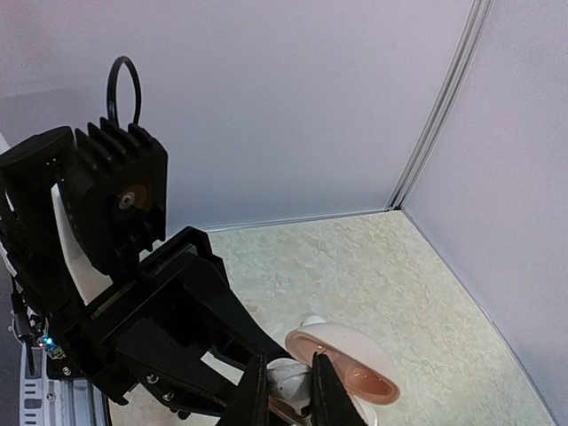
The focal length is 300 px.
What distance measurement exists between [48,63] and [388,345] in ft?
2.269

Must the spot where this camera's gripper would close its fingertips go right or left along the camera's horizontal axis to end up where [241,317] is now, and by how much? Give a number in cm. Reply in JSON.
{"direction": "left", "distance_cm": 2.0}

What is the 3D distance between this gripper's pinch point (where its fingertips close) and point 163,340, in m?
0.054

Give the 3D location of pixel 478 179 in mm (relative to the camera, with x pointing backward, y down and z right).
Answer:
(-566, -70, 422)

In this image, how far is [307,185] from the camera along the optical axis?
0.663 m

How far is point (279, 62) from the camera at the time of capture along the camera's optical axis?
1.492 ft

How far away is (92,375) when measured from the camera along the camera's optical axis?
0.112 meters

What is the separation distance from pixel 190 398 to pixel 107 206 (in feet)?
0.341

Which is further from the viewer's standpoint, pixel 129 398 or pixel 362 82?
pixel 362 82

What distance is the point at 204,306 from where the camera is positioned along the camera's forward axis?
0.129 metres

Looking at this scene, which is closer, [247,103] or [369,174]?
[247,103]

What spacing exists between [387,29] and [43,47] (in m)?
0.570

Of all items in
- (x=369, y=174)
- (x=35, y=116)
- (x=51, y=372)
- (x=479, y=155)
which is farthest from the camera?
(x=369, y=174)

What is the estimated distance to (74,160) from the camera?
76mm

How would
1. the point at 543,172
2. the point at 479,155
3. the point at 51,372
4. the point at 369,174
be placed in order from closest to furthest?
1. the point at 51,372
2. the point at 543,172
3. the point at 479,155
4. the point at 369,174

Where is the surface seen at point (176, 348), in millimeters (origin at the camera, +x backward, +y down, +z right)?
(-109, 55, -44)

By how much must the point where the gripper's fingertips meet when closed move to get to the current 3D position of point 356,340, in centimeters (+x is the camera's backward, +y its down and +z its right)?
(-0.7, -0.6, 2.4)

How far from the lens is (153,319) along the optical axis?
129 mm

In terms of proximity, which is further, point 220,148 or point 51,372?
point 220,148

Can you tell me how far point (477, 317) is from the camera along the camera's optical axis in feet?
1.732

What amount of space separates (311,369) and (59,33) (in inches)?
19.24

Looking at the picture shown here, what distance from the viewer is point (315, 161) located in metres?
0.624

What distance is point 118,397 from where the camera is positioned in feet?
0.410

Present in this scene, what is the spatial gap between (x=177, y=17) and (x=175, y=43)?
0.041m

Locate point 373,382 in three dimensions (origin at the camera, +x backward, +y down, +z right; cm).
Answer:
(-9.3, 6.0, 3.1)

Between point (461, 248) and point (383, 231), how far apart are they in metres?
0.194

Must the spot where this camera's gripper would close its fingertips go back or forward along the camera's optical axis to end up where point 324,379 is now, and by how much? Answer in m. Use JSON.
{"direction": "back", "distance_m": 0.019}
